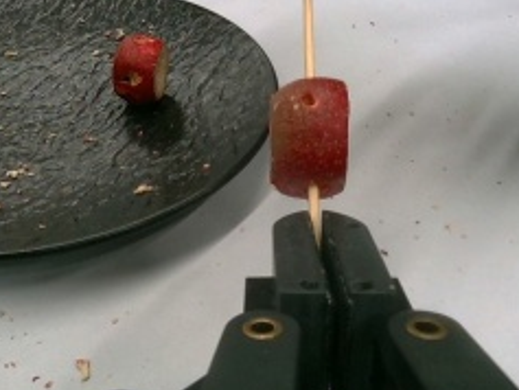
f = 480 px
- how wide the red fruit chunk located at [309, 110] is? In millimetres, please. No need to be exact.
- 16 millimetres
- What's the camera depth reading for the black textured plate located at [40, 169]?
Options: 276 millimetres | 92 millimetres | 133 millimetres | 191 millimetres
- 191 millimetres
